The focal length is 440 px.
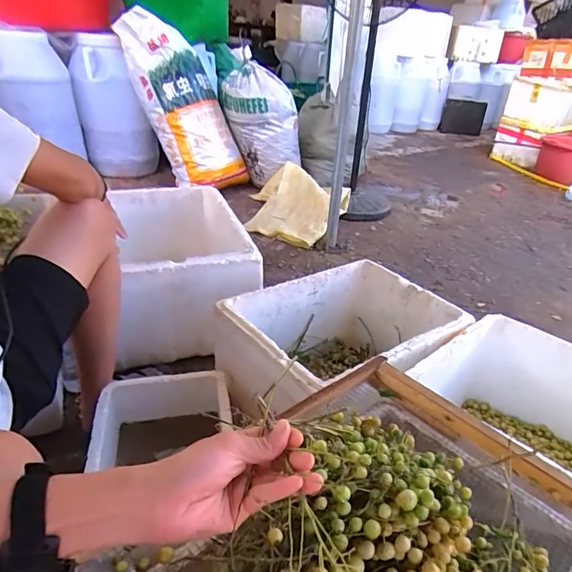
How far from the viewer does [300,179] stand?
221.7 centimetres

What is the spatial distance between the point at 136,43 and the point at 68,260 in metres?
1.642

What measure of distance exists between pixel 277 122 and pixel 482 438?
1.921 meters

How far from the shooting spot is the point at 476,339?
921 mm

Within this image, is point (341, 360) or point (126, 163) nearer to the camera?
point (341, 360)

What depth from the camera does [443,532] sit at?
0.429 meters

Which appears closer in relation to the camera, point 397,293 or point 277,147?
point 397,293

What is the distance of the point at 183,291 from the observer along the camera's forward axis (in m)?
1.142

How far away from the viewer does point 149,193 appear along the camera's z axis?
4.979 ft

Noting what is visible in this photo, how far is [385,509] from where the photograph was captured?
0.419m

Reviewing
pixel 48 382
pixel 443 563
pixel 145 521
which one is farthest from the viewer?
pixel 48 382

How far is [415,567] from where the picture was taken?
0.415 metres

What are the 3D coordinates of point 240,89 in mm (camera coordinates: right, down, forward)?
(-200, -909, 2208)

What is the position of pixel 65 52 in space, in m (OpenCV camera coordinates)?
(-0.929, -0.987, 2.108)

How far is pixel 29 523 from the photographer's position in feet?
1.049

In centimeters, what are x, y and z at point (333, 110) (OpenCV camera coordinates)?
(26.1, -91.7, 242.7)

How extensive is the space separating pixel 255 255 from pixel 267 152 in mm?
1192

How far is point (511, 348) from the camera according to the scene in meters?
0.952

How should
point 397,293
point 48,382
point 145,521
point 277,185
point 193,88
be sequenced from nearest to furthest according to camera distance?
1. point 145,521
2. point 48,382
3. point 397,293
4. point 193,88
5. point 277,185

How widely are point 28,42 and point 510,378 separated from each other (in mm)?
2265

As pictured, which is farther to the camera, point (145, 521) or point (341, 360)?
point (341, 360)

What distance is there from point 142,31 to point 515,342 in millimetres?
1990

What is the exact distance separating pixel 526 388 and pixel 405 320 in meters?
0.333
